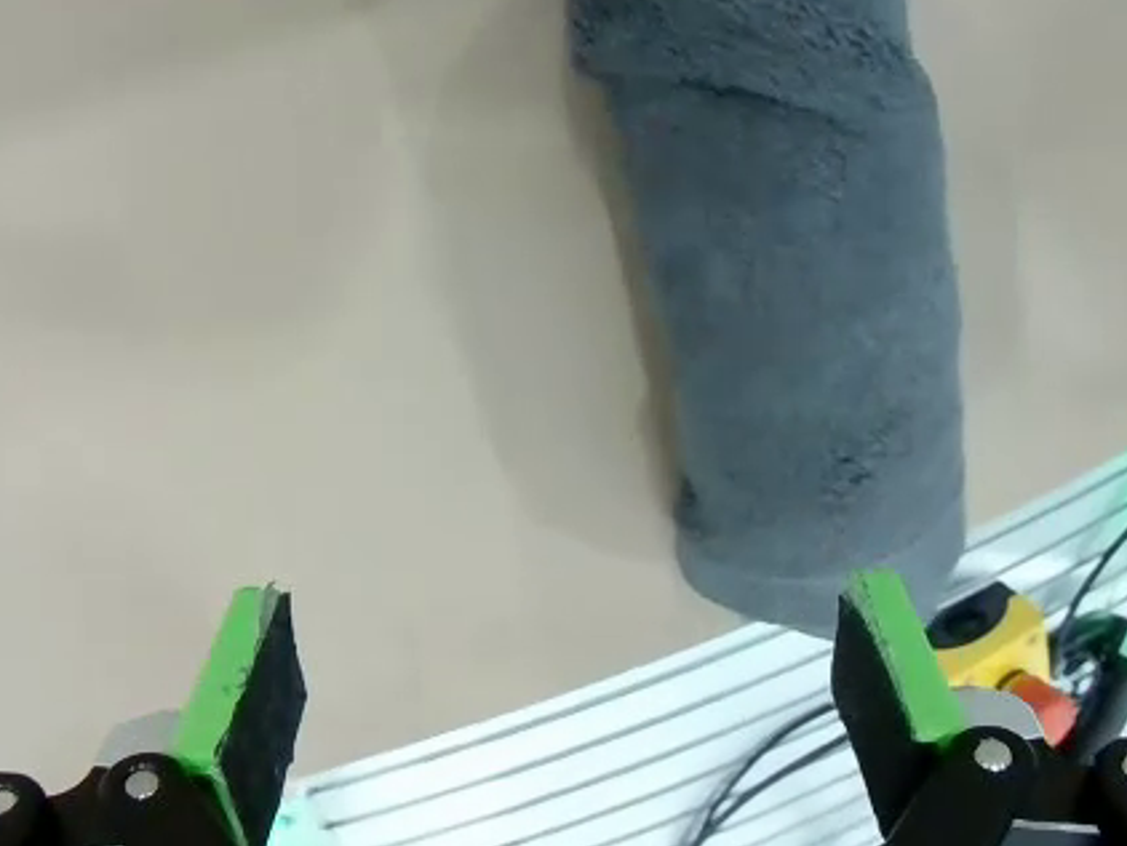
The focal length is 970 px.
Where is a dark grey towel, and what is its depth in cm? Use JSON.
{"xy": [741, 17], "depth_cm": 18.0}
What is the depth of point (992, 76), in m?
0.277
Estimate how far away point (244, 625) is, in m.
0.131
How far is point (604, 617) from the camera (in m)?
0.301
